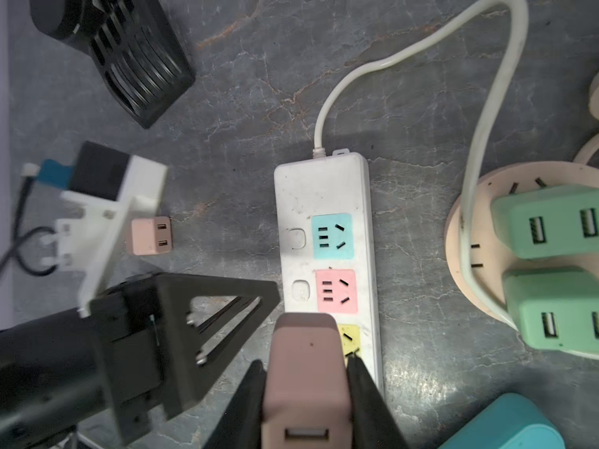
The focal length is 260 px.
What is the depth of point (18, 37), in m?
0.399
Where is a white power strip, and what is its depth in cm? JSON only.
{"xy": [322, 192], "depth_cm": 21.4}
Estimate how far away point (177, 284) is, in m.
0.143
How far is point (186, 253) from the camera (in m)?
0.306
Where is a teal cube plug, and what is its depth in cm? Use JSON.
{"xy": [569, 314], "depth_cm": 12.5}
